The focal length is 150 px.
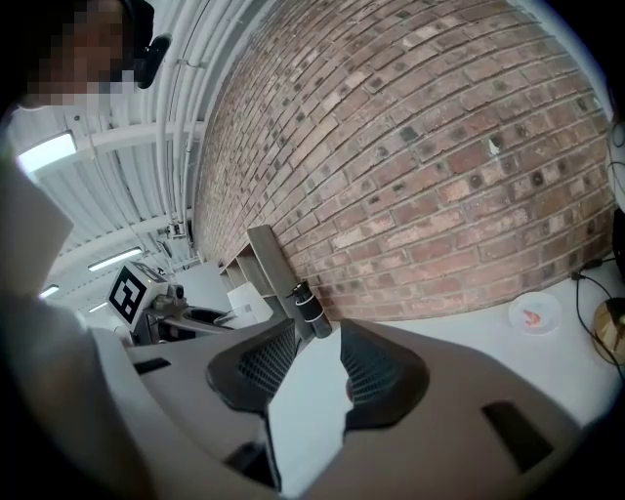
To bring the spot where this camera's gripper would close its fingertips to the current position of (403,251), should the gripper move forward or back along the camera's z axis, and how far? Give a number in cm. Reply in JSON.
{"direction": "forward", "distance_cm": 28.2}

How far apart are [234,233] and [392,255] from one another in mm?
1107

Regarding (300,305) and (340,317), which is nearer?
(300,305)

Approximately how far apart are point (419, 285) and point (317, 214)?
41.2 cm

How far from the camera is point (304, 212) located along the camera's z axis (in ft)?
1.865

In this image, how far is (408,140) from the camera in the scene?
28.3cm

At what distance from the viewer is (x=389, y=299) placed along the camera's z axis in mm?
462

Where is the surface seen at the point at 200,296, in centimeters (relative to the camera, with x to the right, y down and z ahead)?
(-121.9, 50.6, 128.1)

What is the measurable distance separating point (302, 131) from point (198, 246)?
3262 millimetres

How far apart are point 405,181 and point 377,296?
1.243 ft

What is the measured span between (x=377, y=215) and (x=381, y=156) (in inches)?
6.41

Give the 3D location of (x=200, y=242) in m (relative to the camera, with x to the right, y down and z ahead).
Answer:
(-2.134, -0.103, 2.313)

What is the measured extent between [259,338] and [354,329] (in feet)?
0.190

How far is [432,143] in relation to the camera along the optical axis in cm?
25.3

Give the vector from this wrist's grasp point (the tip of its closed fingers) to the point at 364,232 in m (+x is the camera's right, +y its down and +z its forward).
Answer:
(0.155, -0.101, 0.339)

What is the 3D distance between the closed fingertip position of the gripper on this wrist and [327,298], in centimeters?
57.5

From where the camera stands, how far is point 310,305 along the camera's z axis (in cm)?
57.2

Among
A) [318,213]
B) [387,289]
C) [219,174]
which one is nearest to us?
[387,289]

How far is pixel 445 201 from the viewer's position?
0.927 feet

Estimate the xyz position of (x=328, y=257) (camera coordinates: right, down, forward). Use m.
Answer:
(0.046, 0.035, 0.569)

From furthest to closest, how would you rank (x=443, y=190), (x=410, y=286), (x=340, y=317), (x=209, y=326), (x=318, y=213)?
(x=340, y=317)
(x=318, y=213)
(x=410, y=286)
(x=443, y=190)
(x=209, y=326)

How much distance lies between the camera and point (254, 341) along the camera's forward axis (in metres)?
0.067

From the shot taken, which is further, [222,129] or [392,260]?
[222,129]

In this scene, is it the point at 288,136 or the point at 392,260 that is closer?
the point at 392,260

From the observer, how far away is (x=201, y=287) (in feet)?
4.343

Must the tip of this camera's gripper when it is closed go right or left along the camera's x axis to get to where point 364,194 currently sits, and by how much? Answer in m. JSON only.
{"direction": "right", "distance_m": 0.146}

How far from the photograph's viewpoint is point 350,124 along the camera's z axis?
35.1 cm
